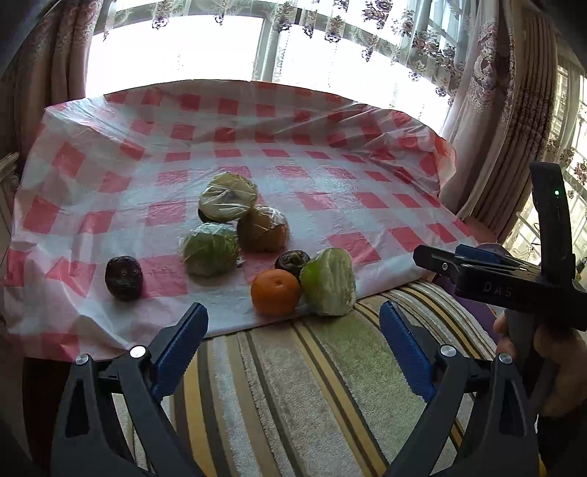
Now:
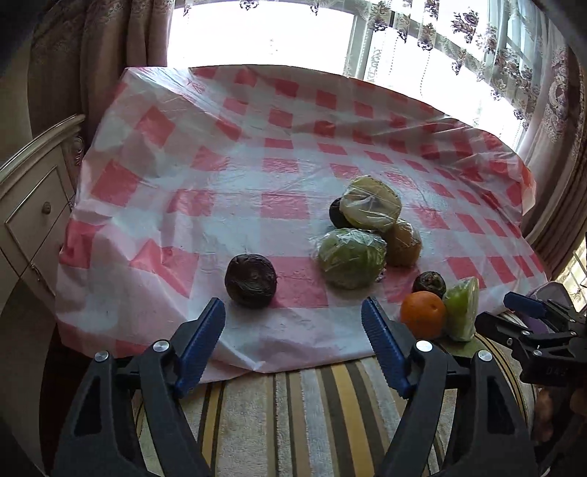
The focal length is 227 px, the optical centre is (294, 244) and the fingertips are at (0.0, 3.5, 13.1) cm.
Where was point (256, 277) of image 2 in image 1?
[125, 274]
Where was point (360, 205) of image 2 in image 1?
[216, 200]
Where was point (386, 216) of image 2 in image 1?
[239, 206]
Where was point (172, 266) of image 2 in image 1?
[76, 276]
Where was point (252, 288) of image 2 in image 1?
[122, 283]
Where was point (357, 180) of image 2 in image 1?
[214, 178]
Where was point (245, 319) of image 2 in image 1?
[123, 309]
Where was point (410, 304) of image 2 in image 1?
[256, 284]
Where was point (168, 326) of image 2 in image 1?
[69, 319]
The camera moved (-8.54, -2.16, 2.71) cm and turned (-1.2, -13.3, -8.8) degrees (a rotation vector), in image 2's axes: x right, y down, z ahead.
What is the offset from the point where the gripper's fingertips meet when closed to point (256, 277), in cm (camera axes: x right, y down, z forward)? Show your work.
Same point in image 1: (125, 274)
Lens distortion: too large to triangulate
Estimated depth ≈ 16.4 cm
Right of the camera = (x - centre x) · depth / focal length = (256 - 294) · 16.4 / 227 = -2.7 cm
Down from the camera = (y - centre y) · depth / focal length = (277 - 244) · 16.4 / 227 = 2.4 cm
From the fingertips = (right, down, depth) - fingertips = (-2.7, 2.4, 16.4) - (0.0, 3.5, 13.1) = (-2.7, -1.1, 3.3) cm
Would closing now pinch that exact spot? no
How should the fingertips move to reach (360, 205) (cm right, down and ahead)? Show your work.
Same point in image 1: (216, 200)
Lens distortion: too large to triangulate
Estimated depth ≈ 21.3 cm
Right of the camera ≈ 6.4 cm
Down from the camera ≈ -3.8 cm
From the fingertips = (right, down, depth) - fingertips = (6.4, -3.8, 21.3) - (0.0, 3.5, 13.1) = (6.4, -7.3, 8.2) cm
Would closing now pinch that exact spot? no
